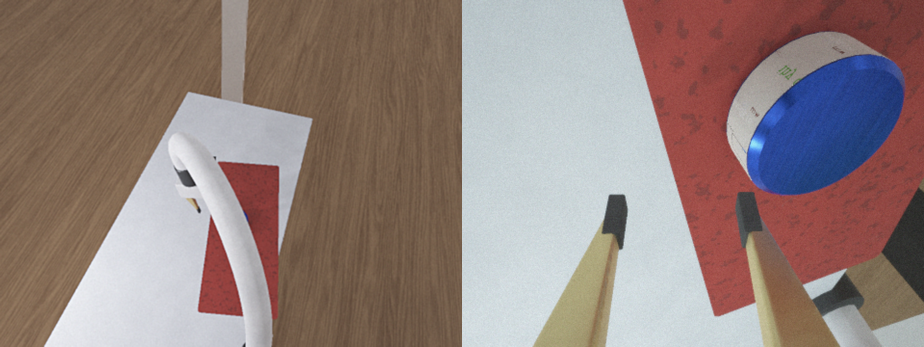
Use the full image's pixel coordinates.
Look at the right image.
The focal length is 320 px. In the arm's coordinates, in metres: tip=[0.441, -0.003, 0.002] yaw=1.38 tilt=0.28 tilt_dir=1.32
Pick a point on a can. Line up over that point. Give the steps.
Can: at (813, 112)
Going straight down, the gripper lands at: (657, 140)
Offset right in the picture: about 0.065 m
Offset up in the picture: about 0.027 m
Picture right, in the arm's axes = (cos(yaw), sin(yaw)) = (cos(1.38), sin(1.38)) = (0.190, 0.982)
Picture up, in the arm's axes = (-sin(yaw), cos(yaw)) = (-0.982, 0.190)
Move = offset right * picture right + offset up * picture up = 0.065 * (0.190, 0.982) + 0.027 * (-0.982, 0.190) = (-0.014, 0.069) m
Target = tip + move = (0.441, -0.003) + (-0.014, 0.069) = (0.427, 0.066) m
Distance to move = sqrt((-0.014)^2 + 0.069^2) = 0.070 m
Lined up before the move (within 0.02 m)? 0.070 >= 0.02, so no
